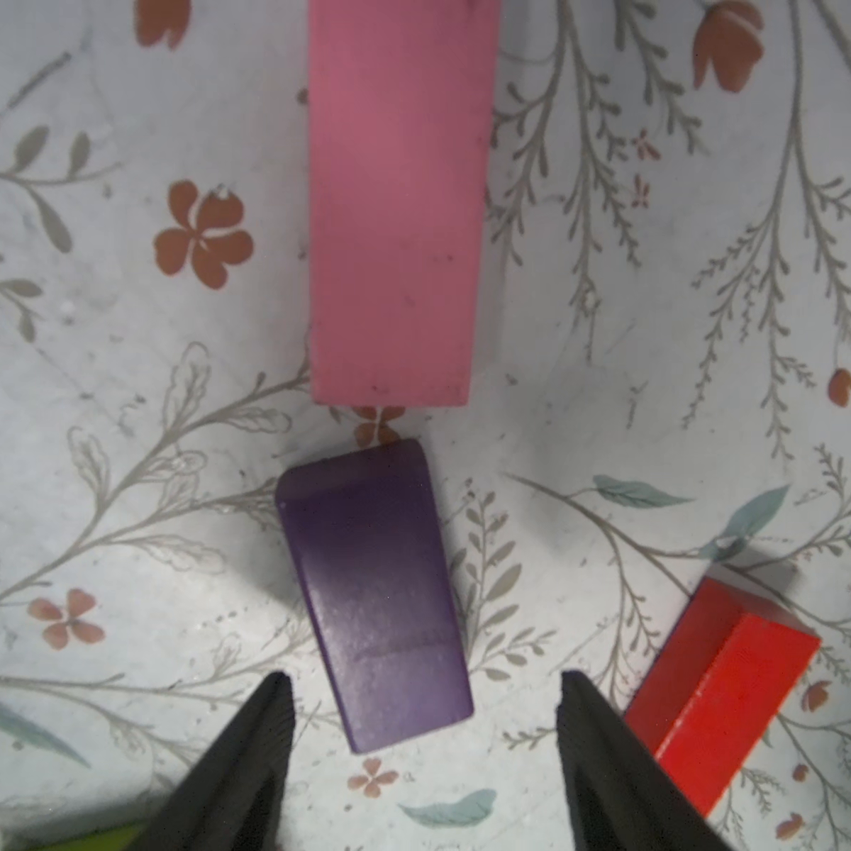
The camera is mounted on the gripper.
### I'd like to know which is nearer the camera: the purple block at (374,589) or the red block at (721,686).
Measured from the camera, the closer of the purple block at (374,589) and the red block at (721,686) is the purple block.

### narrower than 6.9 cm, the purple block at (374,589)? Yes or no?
Yes.

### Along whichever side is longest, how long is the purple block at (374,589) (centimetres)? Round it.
A ruler laid along the purple block at (374,589) would read about 6 cm.

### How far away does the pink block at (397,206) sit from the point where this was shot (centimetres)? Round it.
The pink block at (397,206) appears at a camera distance of 7 cm.

